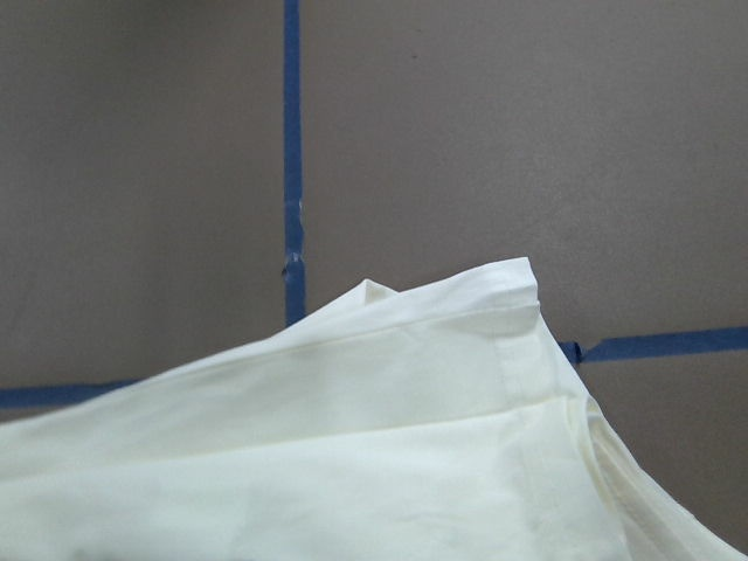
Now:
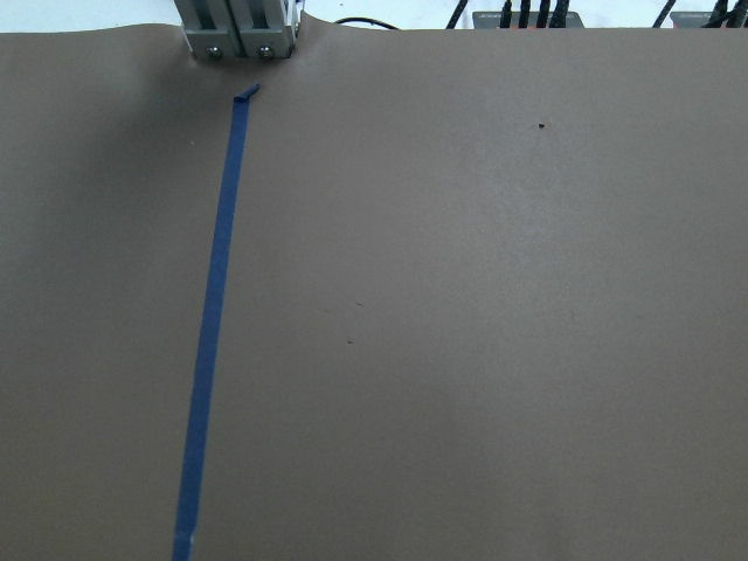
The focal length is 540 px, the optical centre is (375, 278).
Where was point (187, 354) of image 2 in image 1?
[275, 86]
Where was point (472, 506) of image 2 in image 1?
[543, 155]
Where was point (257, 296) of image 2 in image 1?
[329, 39]
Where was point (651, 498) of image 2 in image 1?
[704, 129]
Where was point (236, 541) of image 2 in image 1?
[339, 204]
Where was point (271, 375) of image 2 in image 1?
[350, 90]
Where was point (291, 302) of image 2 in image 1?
[360, 39]
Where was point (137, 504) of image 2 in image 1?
[249, 190]
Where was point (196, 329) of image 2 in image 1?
[280, 67]
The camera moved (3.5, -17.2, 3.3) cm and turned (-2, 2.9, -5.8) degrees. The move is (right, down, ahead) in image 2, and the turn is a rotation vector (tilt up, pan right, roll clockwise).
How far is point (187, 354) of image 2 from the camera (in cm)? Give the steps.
Same point in image 1: (275, 86)
Lens distortion: small
Corrected for the turn = (275, 86) rotated by (2, -2.9, 5.8) degrees = (266, 52)
Disparity in y = 52 - 354 = -302 px
Pixels from centre = 52 - 278 = -226 px
Depth = (focal length * move down - pixels from centre * move ahead) / disparity = (540 * (-17.2) - (-226) * 3.3) / (-302) = (-9288 - (-745.8)) / (-302) = -8542.2 / (-302) = 28.3 cm
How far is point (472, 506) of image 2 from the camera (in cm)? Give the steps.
Same point in image 1: (543, 155)
Lens distortion: small
Corrected for the turn = (543, 155) rotated by (2, -2.9, 5.8) degrees = (527, 153)
Disparity in y = 153 - 506 = -353 px
Pixels from centre = 153 - 278 = -125 px
Depth = (focal length * move down - pixels from centre * move ahead) / disparity = (540 * (-17.2) - (-125) * 3.3) / (-353) = (-9288 - (-412.5)) / (-353) = -8875.5 / (-353) = 25.1 cm
